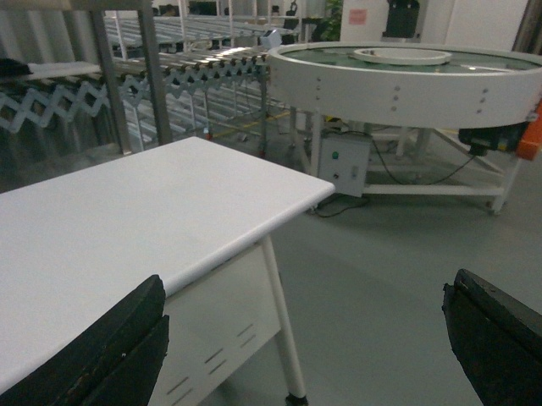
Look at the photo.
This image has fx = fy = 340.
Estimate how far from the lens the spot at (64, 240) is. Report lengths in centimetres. 56.5
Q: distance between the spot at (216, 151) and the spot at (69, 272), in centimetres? 49.3
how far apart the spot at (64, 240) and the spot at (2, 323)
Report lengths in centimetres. 17.4
